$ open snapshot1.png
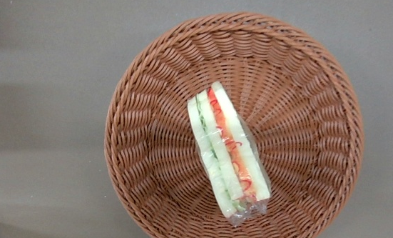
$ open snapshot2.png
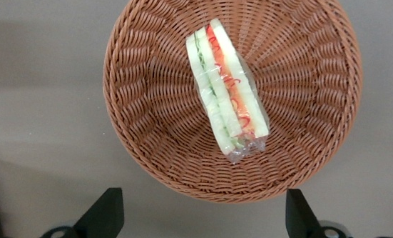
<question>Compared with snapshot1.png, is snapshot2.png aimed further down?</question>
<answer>Yes</answer>
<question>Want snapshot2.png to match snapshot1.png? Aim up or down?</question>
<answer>Up</answer>
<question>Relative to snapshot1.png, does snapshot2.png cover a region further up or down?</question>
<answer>Down</answer>
